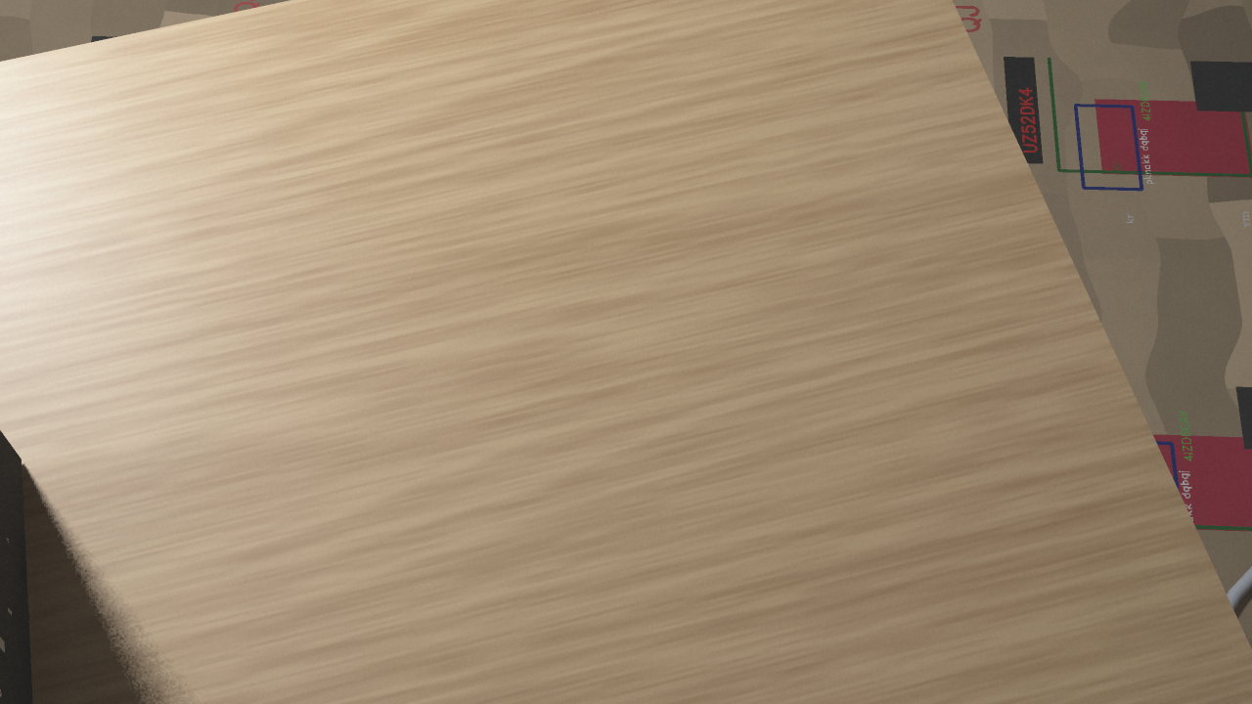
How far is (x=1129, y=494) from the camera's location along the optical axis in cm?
37.8

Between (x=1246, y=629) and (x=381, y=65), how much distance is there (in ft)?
1.947

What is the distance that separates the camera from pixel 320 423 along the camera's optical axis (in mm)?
391

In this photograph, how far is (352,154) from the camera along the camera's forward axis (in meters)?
0.427

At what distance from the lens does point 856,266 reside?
1.338 ft

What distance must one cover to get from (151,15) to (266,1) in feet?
0.231

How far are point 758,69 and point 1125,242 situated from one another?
0.589 m

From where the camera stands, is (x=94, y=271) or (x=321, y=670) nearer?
(x=321, y=670)

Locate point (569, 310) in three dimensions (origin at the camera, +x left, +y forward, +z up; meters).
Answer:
(0.013, 0.404, 0.010)

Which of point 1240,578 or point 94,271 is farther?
point 1240,578

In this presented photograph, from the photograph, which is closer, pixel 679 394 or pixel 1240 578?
pixel 679 394

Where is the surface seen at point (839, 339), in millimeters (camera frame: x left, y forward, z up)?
(-48, 398, 3)

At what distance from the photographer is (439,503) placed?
38.0cm

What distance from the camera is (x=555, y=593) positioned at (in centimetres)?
36.9

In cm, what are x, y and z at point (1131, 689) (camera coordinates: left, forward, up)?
(-10.2, 35.6, -6.8)

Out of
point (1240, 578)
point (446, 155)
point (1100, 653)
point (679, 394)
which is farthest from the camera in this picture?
point (1240, 578)

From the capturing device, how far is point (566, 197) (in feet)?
1.377

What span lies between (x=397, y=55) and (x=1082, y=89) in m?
0.673

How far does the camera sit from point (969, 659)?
360 millimetres

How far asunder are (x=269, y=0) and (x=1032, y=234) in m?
0.758

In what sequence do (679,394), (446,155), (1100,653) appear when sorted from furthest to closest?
(446,155) → (679,394) → (1100,653)

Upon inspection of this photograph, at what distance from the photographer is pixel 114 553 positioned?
1.235 feet

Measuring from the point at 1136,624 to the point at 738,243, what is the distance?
124 mm
